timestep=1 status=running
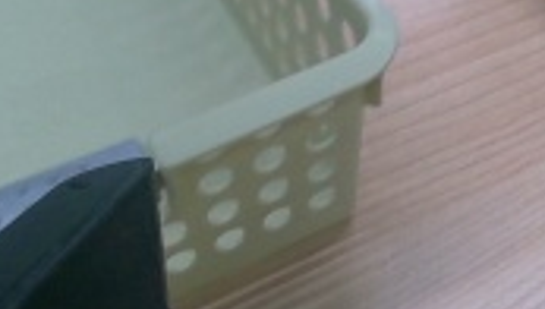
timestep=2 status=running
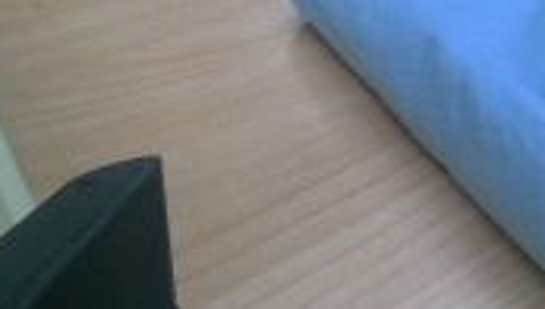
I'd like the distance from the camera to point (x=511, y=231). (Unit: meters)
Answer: around 0.218 metres
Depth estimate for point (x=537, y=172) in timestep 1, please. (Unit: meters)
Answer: around 0.235 metres
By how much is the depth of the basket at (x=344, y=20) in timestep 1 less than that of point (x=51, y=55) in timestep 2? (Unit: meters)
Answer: 0.122 metres
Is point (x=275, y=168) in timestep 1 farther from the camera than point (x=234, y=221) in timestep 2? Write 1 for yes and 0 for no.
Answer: 0
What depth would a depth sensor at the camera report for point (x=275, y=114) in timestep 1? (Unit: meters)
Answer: around 0.153 metres
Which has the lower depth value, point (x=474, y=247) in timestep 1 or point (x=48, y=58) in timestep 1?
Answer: point (x=474, y=247) in timestep 1
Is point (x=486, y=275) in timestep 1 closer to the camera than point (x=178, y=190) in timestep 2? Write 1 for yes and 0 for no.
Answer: 1
